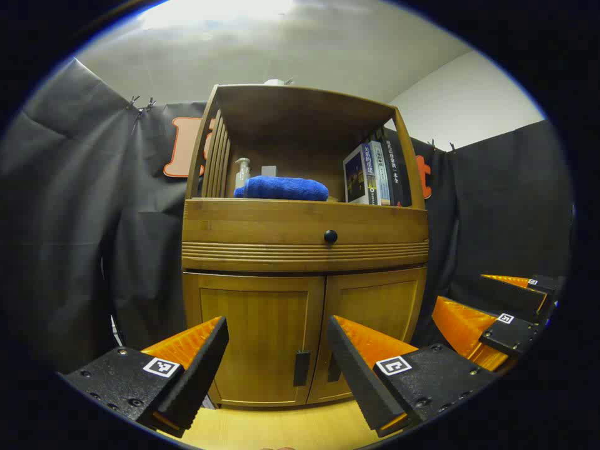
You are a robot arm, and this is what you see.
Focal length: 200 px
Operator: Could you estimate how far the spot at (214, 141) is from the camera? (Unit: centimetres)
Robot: 49.7 centimetres
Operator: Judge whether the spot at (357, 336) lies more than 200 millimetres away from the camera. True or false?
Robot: false
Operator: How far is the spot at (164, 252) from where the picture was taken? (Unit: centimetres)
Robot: 58.5 centimetres
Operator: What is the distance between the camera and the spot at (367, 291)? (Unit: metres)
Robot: 0.357 metres
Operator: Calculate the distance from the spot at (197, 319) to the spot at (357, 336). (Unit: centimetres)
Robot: 30.6 centimetres
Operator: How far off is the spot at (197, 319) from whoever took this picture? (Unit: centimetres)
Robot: 29.0 centimetres
